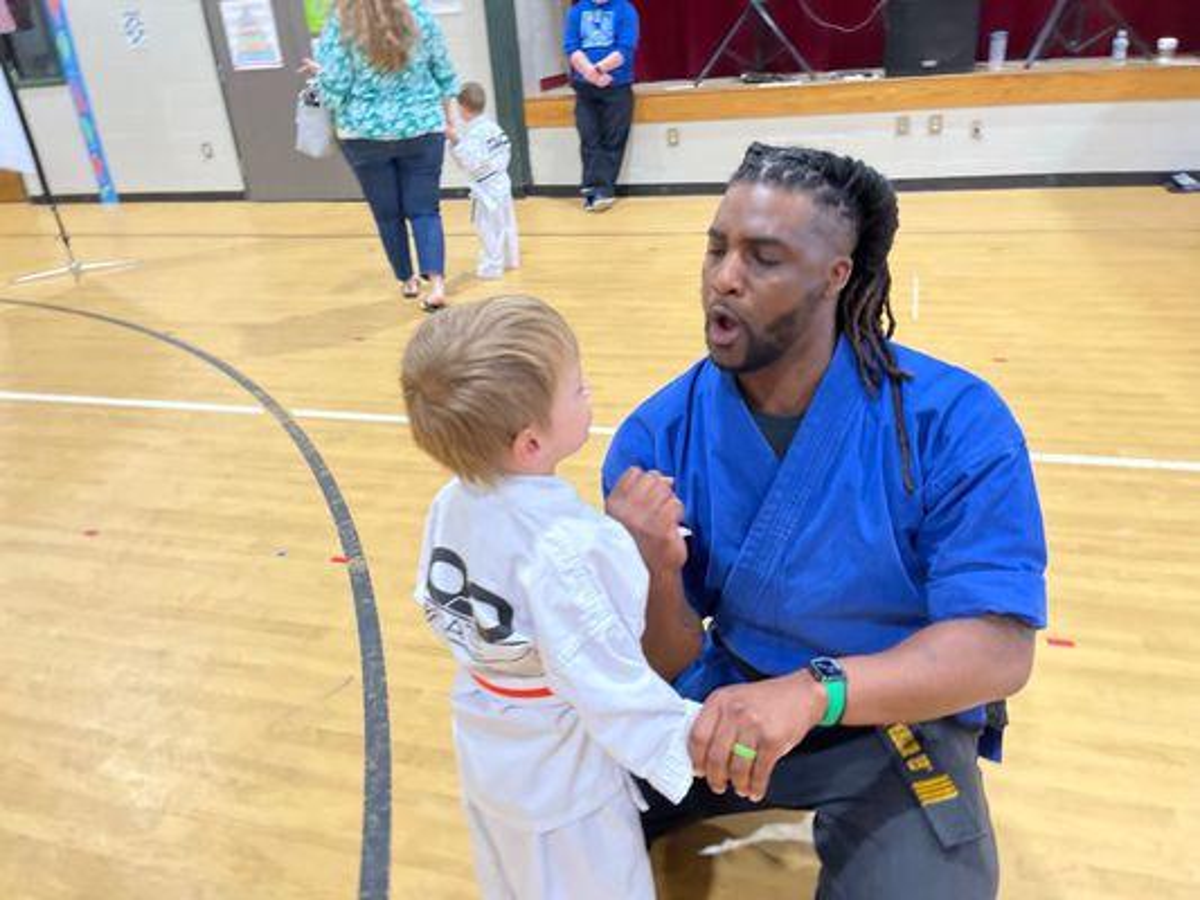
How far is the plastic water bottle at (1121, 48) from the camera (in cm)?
568.4
